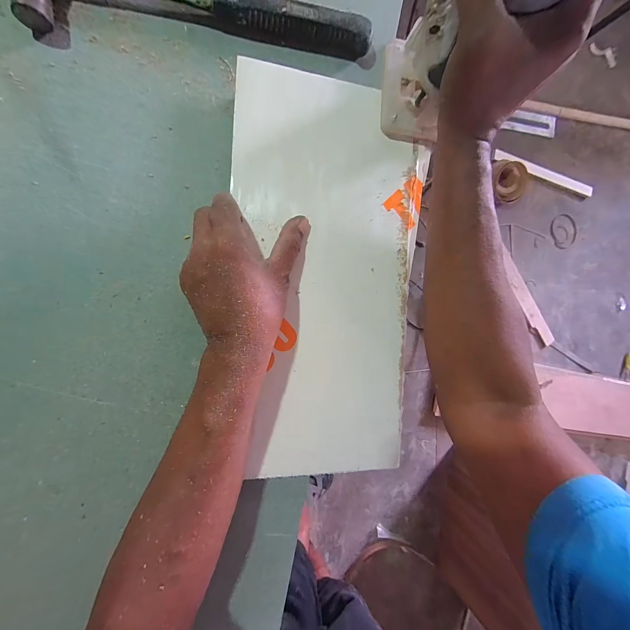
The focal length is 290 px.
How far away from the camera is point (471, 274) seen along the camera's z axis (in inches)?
9.72

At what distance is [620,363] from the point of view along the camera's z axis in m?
1.560

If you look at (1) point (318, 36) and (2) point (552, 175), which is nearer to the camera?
(1) point (318, 36)

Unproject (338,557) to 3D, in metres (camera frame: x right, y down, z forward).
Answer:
(0.100, 1.014, 1.191)

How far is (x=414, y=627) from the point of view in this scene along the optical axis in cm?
133.0

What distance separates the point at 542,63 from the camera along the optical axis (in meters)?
0.199

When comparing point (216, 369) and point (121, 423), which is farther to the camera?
point (121, 423)

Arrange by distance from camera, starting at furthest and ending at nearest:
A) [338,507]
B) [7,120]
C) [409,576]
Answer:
[409,576] → [338,507] → [7,120]

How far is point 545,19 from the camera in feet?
0.634

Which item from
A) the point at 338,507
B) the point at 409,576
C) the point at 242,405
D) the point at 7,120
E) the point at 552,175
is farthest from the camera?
the point at 552,175

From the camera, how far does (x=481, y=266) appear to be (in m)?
0.244

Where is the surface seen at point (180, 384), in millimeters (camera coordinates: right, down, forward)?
(-130, 67, 276)

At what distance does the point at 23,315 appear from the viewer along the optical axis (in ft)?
0.817

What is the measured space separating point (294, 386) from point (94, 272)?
0.211 m

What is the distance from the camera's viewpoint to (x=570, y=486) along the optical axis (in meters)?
0.184

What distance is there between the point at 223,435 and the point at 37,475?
0.621 ft

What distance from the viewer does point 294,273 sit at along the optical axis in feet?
0.915

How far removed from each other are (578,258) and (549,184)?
1.363 feet

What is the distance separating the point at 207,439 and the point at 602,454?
7.297ft

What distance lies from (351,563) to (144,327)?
4.639 feet

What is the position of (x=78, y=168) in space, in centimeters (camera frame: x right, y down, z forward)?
(-21.3, -13.2, 25.6)

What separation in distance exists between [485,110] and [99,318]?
1.190 feet

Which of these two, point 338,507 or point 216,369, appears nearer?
point 216,369
